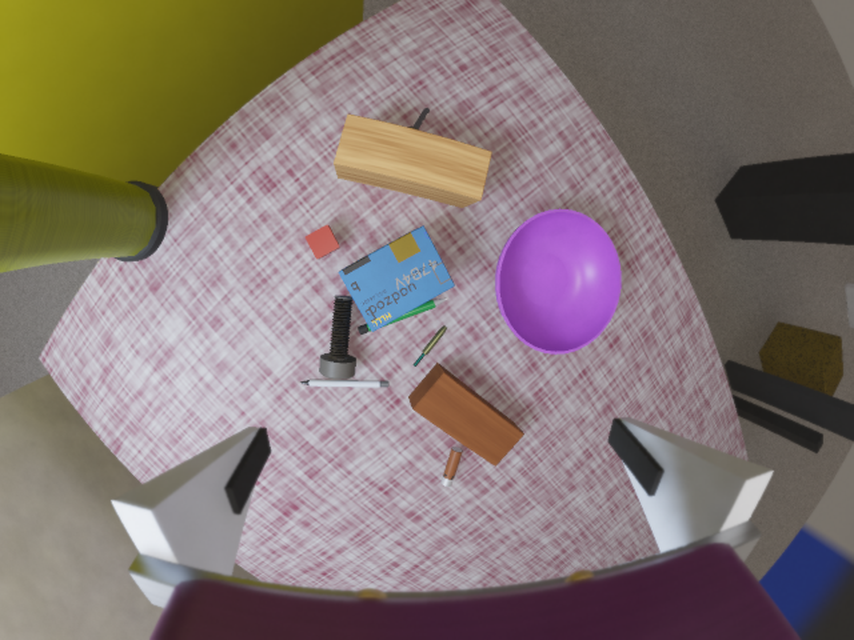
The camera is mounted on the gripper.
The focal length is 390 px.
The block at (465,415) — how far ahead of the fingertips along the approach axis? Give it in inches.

10.1 inches.

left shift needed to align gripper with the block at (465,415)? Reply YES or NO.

NO.

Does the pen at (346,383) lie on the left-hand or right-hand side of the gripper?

Left.

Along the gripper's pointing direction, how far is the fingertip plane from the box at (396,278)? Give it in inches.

9.5 inches.

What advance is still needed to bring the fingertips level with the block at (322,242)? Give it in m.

0.274 metres.

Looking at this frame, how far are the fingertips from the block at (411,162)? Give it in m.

0.273 metres.

